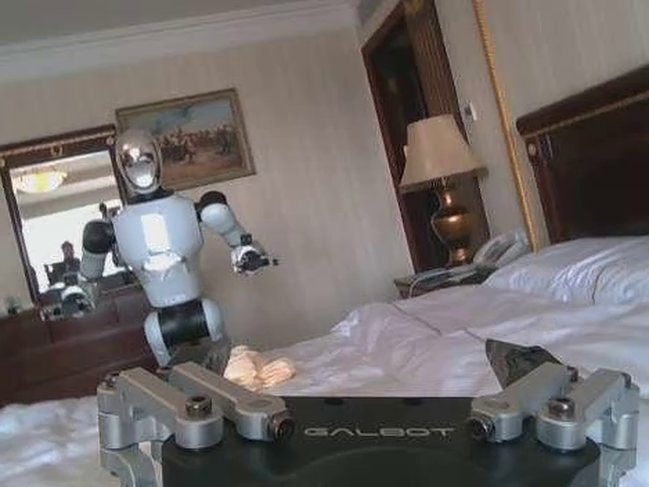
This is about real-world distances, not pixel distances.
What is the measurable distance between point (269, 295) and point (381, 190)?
109.8 centimetres

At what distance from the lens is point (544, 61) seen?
205.0 cm

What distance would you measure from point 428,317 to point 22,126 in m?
3.111

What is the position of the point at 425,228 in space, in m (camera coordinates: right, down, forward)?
(0.717, -0.103, 3.838)

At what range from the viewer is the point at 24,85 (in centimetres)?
343.7

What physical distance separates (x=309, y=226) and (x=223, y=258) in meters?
0.628

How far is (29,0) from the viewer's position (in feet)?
9.451

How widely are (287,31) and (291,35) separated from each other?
4.1 centimetres

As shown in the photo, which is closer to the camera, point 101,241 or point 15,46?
point 101,241

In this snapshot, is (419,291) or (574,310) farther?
(419,291)

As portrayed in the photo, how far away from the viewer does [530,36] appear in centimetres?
209.4

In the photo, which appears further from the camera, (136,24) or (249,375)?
(136,24)

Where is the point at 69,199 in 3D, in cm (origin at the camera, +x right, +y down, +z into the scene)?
(-160.8, -27.6, 343.6)

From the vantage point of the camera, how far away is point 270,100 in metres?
3.761

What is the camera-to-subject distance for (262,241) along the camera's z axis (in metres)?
3.759

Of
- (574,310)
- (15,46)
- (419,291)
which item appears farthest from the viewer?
(15,46)

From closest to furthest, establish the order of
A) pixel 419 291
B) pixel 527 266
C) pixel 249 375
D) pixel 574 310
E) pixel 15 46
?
1. pixel 574 310
2. pixel 249 375
3. pixel 527 266
4. pixel 419 291
5. pixel 15 46

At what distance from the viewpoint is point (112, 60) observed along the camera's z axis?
3547mm

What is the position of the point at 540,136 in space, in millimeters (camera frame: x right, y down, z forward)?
(847, -420, 2093)

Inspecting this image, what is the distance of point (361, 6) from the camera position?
12.053ft

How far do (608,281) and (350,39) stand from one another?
2.984 metres

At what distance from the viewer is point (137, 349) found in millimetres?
3134

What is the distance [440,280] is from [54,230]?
2446 millimetres
